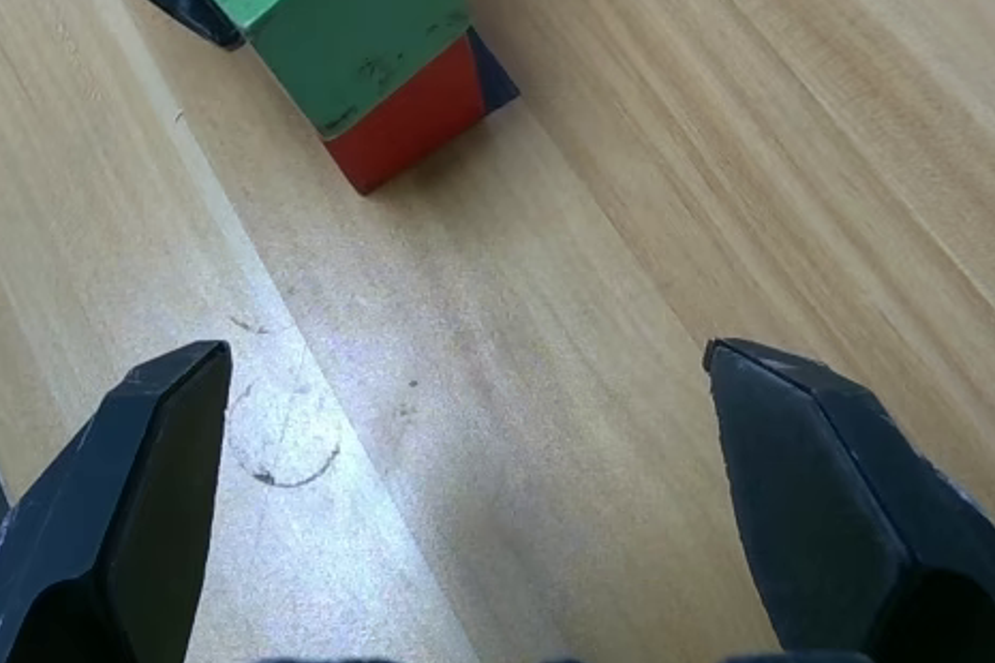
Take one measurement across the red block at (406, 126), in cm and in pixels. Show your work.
Actual size ~ 3.9 cm
Edge pixels: (344, 174), (475, 74)
Size in the image = sqrt((475 - 344)**2 + (174 - 74)**2) = 165 px
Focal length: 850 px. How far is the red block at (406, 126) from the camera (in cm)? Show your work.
Distance from the camera = focal length * actual size / size in the image = 850 * 3.9 / 165 = 20.1 cm
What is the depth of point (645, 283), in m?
0.201
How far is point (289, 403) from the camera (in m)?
0.212
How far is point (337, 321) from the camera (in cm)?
21.4
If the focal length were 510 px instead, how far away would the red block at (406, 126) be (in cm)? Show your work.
Distance from the camera = focal length * actual size / size in the image = 510 * 3.9 / 165 = 12.1 cm
